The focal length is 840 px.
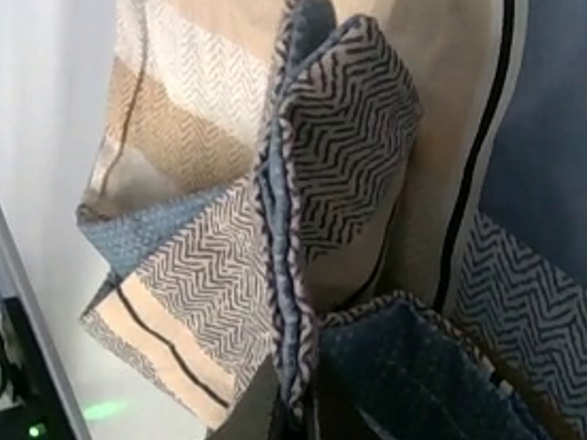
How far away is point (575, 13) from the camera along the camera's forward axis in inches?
4.84

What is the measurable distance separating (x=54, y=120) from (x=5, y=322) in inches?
8.39

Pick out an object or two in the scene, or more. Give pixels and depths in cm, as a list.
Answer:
- placemat (334, 149): 13.8 cm

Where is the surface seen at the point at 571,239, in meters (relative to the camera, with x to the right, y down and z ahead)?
(0.045, 0.003, 0.136)

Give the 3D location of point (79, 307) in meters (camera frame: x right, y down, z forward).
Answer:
(-0.115, 0.045, 0.443)

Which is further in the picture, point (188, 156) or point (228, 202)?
point (188, 156)

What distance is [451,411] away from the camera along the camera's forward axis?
6.00 inches

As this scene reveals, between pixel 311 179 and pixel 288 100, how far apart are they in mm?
14

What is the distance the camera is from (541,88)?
0.439 ft

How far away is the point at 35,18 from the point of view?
0.41 metres

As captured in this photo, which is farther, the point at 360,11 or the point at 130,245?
the point at 130,245

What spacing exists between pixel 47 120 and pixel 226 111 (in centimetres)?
22.9

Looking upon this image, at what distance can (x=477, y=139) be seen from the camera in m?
0.15

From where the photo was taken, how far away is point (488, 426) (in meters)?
0.15

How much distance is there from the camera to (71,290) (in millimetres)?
451

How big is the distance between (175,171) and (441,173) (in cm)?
11.6

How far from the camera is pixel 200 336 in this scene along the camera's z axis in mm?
234

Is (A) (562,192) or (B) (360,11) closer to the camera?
(A) (562,192)
